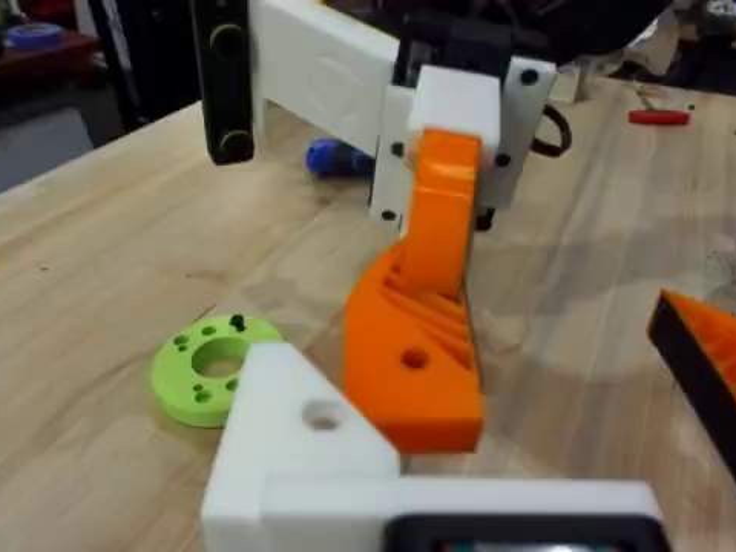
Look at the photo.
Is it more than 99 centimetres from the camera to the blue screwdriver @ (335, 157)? No.
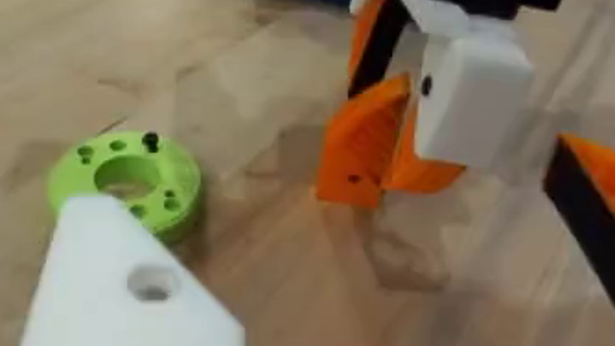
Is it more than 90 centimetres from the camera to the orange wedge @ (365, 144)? No.
